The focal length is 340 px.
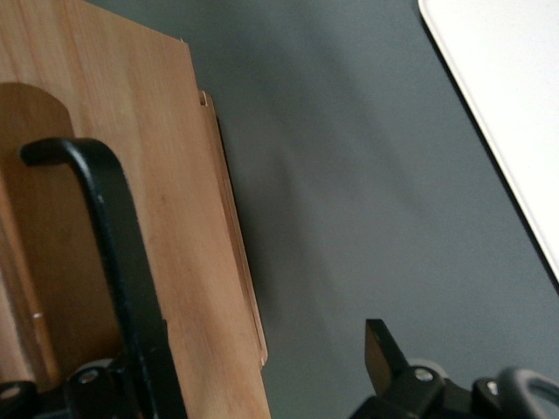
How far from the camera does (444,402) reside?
90 mm

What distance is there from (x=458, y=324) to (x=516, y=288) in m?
0.06

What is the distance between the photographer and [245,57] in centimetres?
36.4

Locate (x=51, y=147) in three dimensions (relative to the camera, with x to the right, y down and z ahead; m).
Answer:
(-0.074, -0.020, 0.106)

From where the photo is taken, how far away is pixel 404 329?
350mm

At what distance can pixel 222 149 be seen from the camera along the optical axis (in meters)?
0.39

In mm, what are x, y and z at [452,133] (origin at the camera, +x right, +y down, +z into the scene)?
(151, -68, 299)

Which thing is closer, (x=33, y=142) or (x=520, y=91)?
(x=33, y=142)

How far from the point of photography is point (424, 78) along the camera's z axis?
0.981 ft

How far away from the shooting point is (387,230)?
13.31 inches

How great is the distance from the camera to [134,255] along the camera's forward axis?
4.26 inches

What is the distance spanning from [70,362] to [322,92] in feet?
0.99

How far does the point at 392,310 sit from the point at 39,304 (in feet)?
1.05

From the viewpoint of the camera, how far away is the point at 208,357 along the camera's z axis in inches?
7.24

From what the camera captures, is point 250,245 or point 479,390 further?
point 250,245

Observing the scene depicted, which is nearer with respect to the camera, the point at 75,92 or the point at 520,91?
the point at 75,92

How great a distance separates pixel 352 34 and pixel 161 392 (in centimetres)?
32.4

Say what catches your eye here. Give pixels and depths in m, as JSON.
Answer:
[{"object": "handle", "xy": [103, 218], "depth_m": 0.101}]
